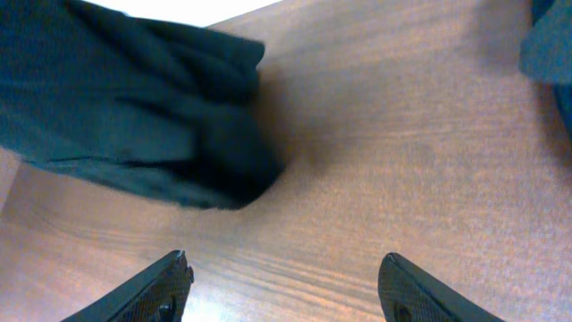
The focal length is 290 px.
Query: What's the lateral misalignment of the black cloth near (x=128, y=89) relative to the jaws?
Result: The off-center distance of the black cloth near (x=128, y=89) from the gripper centerline is 0.112 meters left.
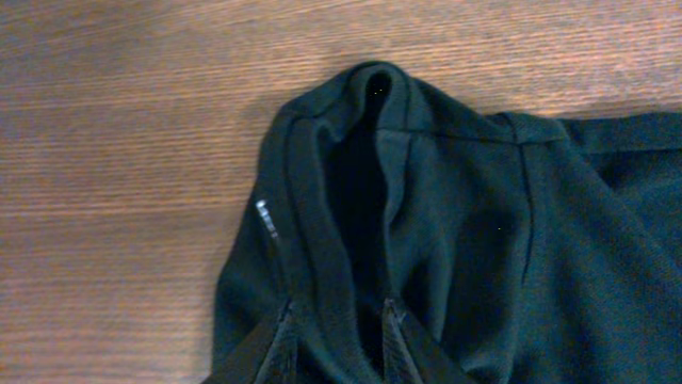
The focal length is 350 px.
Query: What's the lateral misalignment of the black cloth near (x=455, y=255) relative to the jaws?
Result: The off-center distance of the black cloth near (x=455, y=255) from the gripper centerline is 0.045 meters right.
